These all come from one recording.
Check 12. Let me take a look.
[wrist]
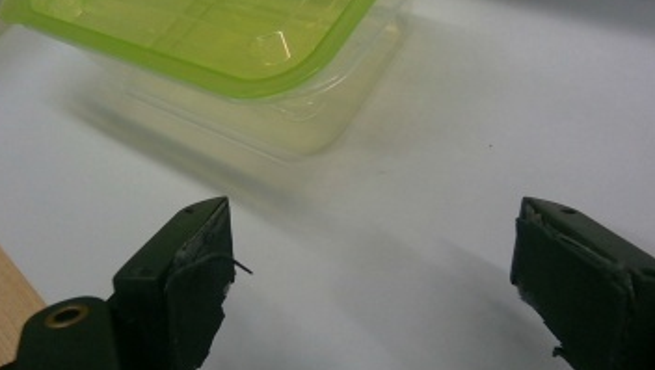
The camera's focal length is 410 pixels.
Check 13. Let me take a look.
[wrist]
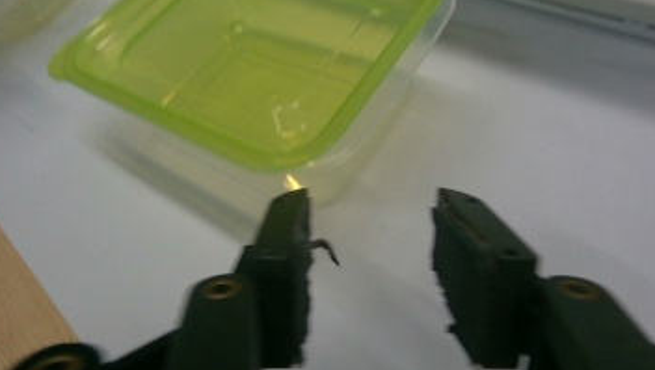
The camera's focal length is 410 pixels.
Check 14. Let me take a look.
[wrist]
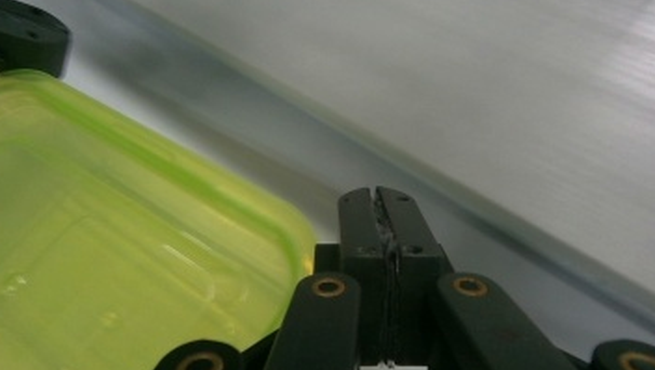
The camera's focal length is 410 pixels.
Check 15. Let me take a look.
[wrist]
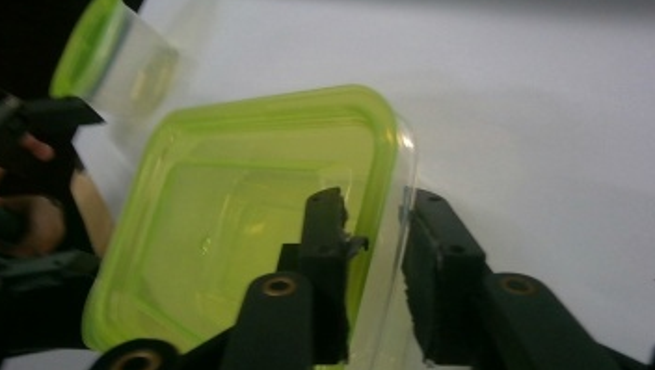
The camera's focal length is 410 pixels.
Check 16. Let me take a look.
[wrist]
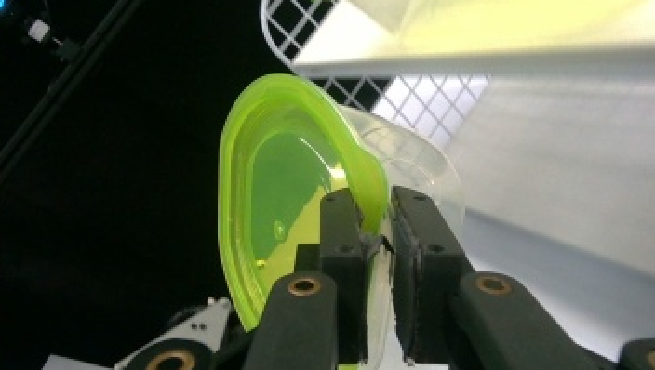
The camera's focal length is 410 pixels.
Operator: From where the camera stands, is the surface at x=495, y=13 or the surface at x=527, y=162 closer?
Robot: surface at x=495, y=13
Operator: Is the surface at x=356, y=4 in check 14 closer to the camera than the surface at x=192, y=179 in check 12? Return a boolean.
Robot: False
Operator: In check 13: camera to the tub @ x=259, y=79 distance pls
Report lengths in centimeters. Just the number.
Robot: 22.2
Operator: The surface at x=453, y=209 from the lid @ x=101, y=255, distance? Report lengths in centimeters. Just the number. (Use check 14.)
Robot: 13.8
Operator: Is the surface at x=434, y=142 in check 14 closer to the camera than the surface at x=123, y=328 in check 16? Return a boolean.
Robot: True
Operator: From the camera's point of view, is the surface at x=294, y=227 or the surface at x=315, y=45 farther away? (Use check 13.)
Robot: surface at x=315, y=45
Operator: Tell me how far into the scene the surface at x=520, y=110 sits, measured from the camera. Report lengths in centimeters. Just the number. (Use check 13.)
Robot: 17.2
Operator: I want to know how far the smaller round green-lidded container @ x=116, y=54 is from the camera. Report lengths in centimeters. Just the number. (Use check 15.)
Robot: 30.8
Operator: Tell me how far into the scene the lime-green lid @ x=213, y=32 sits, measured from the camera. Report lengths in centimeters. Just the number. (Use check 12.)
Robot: 20.8
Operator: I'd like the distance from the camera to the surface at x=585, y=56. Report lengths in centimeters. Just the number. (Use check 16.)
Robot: 12.7
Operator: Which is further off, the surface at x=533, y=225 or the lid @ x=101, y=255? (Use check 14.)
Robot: lid @ x=101, y=255
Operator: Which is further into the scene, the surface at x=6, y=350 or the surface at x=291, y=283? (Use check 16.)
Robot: surface at x=6, y=350
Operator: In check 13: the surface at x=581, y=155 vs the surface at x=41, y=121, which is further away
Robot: surface at x=41, y=121
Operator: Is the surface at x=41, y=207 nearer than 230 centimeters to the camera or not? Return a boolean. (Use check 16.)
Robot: True
